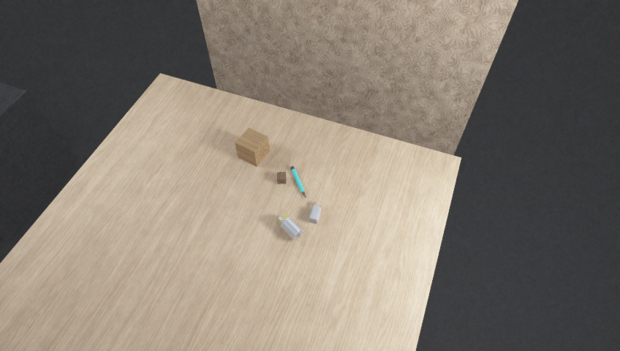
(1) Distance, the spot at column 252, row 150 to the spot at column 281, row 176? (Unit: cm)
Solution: 9.8 centimeters
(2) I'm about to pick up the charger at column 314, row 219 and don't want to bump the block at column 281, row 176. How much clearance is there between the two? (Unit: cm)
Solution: 9.6 centimeters
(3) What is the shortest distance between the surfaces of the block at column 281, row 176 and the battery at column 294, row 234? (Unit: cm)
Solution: 10.0 centimeters
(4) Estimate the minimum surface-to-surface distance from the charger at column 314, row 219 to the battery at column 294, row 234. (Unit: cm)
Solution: 3.0 centimeters
